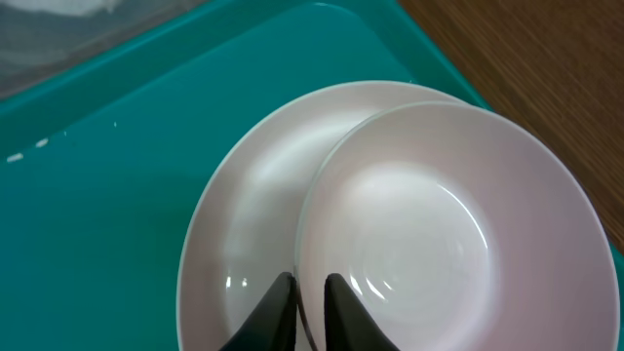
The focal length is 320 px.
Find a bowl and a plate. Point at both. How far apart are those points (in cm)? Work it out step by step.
Bowl: at (440, 224), depth ≈ 14.9 cm
Plate: at (239, 214), depth ≈ 14.0 cm
Offset across the image ≈ 9.3 cm
Depth offset = 14.9 - 14.0 = 0.9 cm
Total distance = sqrt(offset across the image^2 + depth offset^2) = sqrt(9.3^2 + 0.9^2) = 9.3 cm
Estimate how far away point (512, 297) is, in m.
0.143
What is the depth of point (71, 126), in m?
0.151
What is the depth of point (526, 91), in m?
0.207
